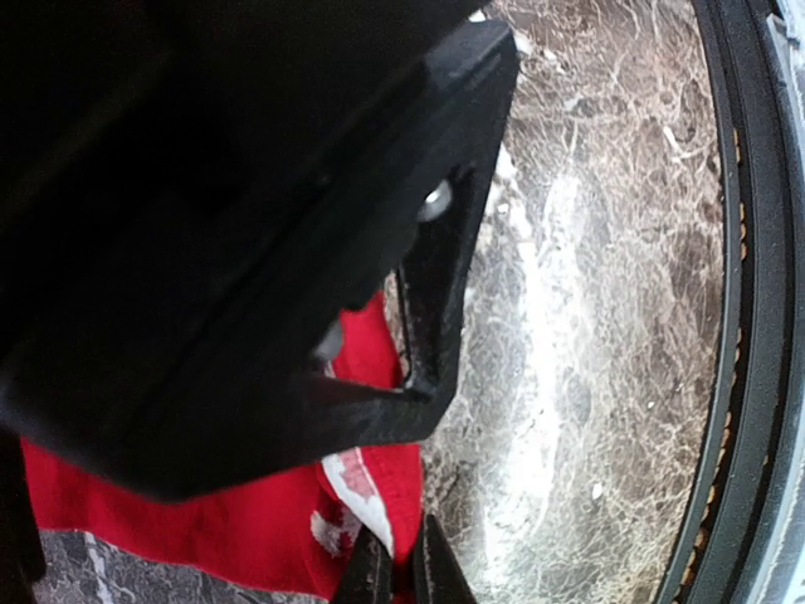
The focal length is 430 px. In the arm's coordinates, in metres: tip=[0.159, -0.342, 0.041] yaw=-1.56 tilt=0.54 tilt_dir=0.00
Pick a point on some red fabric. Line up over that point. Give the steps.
Red fabric: pixel (247, 534)
Spot straight below the gripper: (399, 488)
Error right in the picture ≈ -0.045 m
Error up in the picture ≈ -0.012 m
Picture right, in the arm's axes = (cos(yaw), sin(yaw)) = (cos(-1.56), sin(-1.56)) = (0.011, -1.000)
Picture up, in the arm's axes = (-sin(yaw), cos(yaw)) = (1.000, 0.011)
Move = error right × picture right + error up × picture up = -0.045 × (0.011, -1.000) + (-0.012) × (1.000, 0.011) = (-0.012, 0.045) m
New position = tip + move = (0.159, -0.342) + (-0.012, 0.045) = (0.147, -0.297) m
Length of the move = √((-0.012)² + 0.045²) = 0.047 m
Lined up already (within 0.02 m)? 0.047 ≥ 0.02, so no
